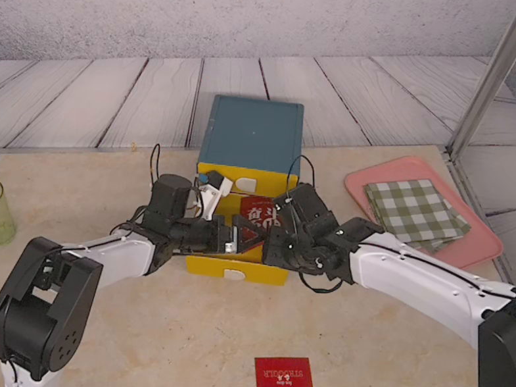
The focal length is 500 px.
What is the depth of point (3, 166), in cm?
122.4
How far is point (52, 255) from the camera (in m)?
0.585
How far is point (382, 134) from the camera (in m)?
1.246
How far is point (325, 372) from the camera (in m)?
0.881
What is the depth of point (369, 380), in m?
0.873
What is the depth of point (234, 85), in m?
1.135
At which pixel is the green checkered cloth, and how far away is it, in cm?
(417, 210), 109.5 cm
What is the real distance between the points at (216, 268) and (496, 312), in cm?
48.1
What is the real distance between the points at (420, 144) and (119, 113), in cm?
76.3
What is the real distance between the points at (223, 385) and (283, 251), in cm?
27.0
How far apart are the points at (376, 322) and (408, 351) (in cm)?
7.1
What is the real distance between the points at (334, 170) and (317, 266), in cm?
58.5
